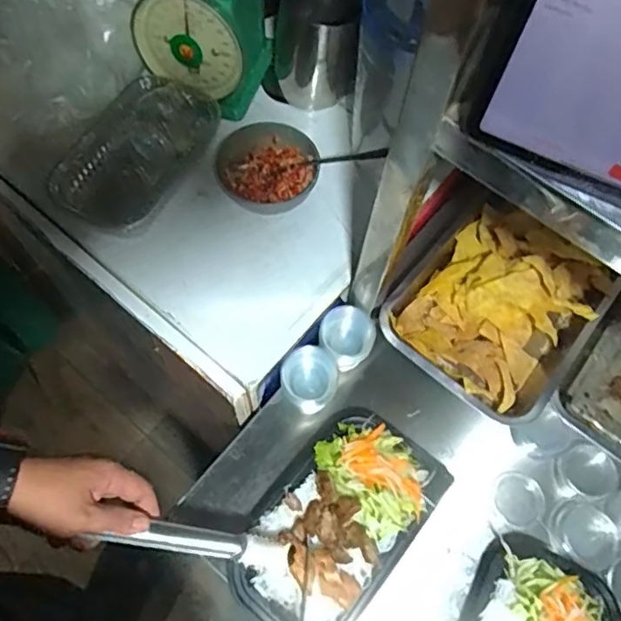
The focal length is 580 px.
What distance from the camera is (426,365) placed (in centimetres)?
65.8

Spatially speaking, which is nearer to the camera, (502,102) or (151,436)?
(502,102)

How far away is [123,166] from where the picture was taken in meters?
0.662

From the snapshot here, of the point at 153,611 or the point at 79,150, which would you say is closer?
the point at 79,150

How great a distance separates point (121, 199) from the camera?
26.33 inches

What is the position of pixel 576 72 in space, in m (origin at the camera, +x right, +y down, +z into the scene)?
(0.139, -0.125, 0.297)

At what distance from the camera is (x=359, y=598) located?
1.855ft

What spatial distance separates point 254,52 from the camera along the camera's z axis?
2.492 feet

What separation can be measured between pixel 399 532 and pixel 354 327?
0.222 metres

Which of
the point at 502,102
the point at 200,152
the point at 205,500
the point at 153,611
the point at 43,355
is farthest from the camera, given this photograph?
the point at 43,355

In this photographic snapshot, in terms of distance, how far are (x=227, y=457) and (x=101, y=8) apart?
0.589 metres

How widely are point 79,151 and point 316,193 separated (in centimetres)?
28.4

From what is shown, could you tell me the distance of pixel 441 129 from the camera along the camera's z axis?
0.370m

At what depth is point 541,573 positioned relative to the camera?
22.51 inches

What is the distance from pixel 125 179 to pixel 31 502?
356mm

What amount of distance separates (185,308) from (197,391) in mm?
926

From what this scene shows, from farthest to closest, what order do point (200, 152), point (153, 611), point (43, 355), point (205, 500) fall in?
point (43, 355) → point (153, 611) → point (200, 152) → point (205, 500)

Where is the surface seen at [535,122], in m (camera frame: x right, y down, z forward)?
(0.129, -0.107, 0.327)

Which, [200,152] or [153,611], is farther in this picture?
[153,611]

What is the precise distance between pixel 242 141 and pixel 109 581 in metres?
1.048

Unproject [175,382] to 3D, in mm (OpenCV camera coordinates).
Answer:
(-352, 187, 1525)

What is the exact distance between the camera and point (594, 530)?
0.613 metres

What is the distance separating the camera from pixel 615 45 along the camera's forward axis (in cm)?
28.1
